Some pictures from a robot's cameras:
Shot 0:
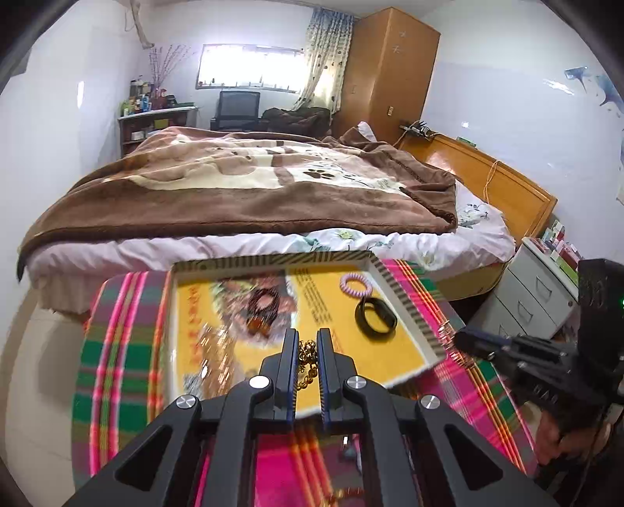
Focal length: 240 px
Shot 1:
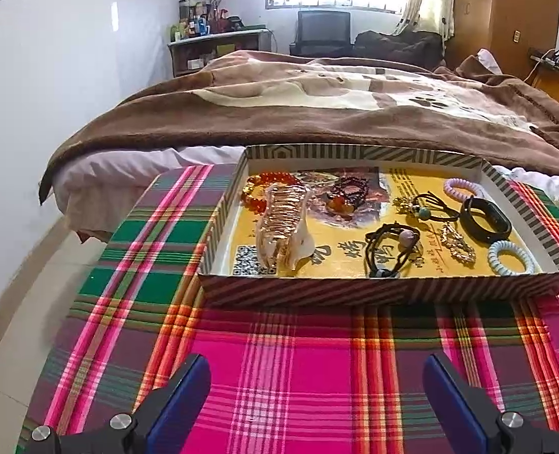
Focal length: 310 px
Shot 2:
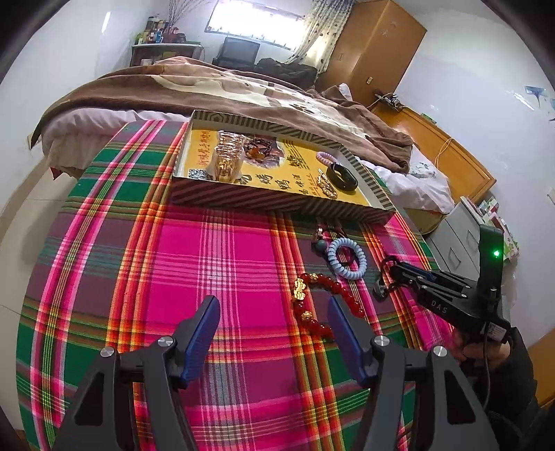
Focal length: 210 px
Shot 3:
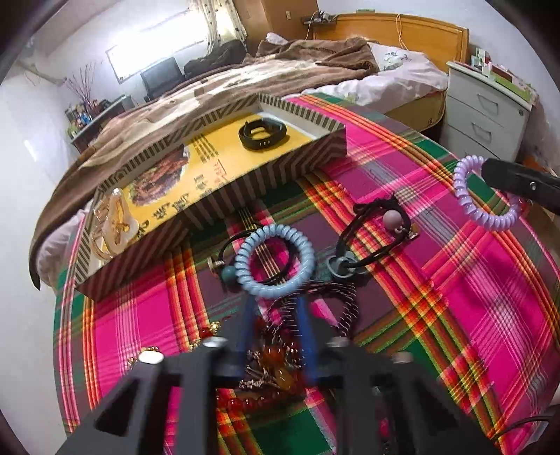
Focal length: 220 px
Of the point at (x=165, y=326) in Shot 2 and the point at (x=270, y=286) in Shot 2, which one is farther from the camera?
the point at (x=270, y=286) in Shot 2
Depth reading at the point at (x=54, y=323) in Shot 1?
~33.6 inches
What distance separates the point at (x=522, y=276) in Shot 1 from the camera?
~7.4 inches
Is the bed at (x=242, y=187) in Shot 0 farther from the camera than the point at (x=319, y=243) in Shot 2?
yes
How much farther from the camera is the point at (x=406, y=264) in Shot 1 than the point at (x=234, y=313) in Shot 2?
3.7 inches
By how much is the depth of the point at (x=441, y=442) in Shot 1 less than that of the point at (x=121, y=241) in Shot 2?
1.0 inches
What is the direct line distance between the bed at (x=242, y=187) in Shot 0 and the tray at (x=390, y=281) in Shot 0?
~22.2 inches
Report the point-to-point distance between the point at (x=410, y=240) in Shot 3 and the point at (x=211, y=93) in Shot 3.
~39.0 inches
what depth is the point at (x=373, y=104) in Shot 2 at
~66.4 inches
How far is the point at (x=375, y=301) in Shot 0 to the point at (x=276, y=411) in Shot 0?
~11.4 inches
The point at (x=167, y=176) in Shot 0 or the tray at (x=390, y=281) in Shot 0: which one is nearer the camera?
the tray at (x=390, y=281) in Shot 0
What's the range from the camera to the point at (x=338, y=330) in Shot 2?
~3.9 inches
